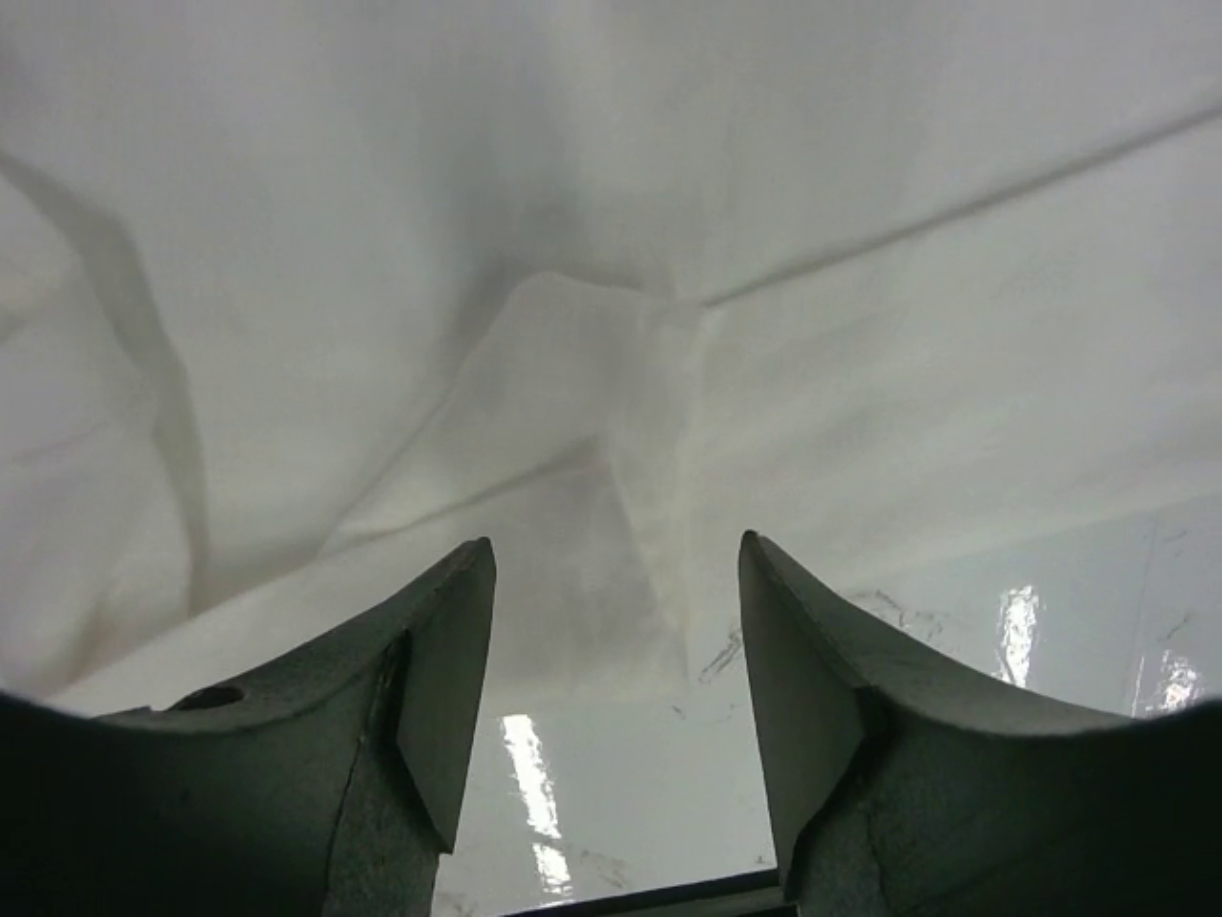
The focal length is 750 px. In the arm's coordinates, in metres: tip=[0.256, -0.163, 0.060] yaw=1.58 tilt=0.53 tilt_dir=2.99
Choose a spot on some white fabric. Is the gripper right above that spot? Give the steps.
White fabric: pixel (281, 211)
Going straight down, the gripper lands at: (597, 467)
Offset right in the picture ≈ -0.069 m
Offset up in the picture ≈ 0.065 m
Picture right, in the arm's axes = (cos(yaw), sin(yaw)) = (cos(1.58), sin(1.58)) = (-0.009, 1.000)
Picture up, in the arm's axes = (-sin(yaw), cos(yaw)) = (-1.000, -0.009)
Move = offset right × picture right + offset up × picture up = -0.069 × (-0.009, 1.000) + 0.065 × (-1.000, -0.009) = (-0.064, -0.070) m
Goal = tip + move = (0.256, -0.163) + (-0.064, -0.070) = (0.192, -0.233) m
Length of the move = √((-0.064)² + (-0.070)²) = 0.095 m
Lined up (within 0.02 m)? 0.095 ≥ 0.02, so no
